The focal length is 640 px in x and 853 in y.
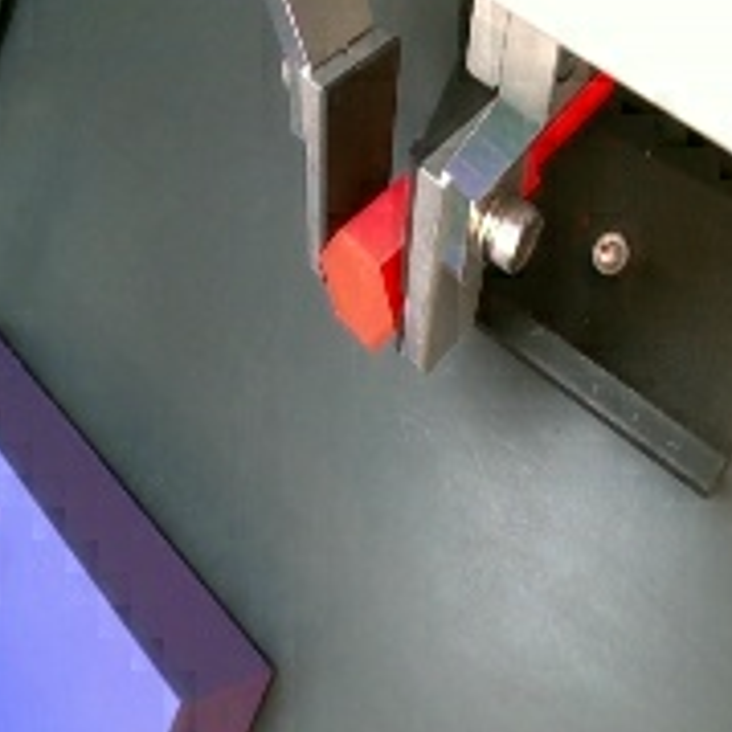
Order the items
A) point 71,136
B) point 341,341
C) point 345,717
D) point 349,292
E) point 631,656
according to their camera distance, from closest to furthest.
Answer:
point 349,292, point 631,656, point 345,717, point 341,341, point 71,136

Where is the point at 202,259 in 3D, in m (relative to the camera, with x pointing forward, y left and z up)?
(0.276, 0.071, 0.034)

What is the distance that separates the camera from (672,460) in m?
0.14

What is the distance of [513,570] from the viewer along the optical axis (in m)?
0.20

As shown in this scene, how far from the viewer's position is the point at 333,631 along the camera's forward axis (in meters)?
0.23

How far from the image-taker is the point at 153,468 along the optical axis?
274 mm

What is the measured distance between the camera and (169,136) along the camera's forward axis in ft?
0.96

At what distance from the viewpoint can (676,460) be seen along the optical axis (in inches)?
5.57

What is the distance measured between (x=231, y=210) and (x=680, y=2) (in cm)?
22.7

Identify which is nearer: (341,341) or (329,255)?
(329,255)

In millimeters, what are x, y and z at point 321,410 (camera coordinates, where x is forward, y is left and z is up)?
(240, 17, -13)

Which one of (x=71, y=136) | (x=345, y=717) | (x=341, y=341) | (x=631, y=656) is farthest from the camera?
(x=71, y=136)

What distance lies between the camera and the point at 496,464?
8.21 inches

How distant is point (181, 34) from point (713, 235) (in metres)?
0.23

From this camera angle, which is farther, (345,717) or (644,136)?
(345,717)

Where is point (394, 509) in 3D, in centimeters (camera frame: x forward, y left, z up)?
(22.2, -1.0, -3.8)

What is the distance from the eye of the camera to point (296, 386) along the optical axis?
24.7cm

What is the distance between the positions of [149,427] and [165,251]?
6.0 cm

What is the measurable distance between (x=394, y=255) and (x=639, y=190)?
0.10 meters

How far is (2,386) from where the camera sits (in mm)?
284

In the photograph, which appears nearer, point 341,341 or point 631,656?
point 631,656

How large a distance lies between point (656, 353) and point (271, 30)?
0.601 feet

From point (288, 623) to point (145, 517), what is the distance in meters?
0.07
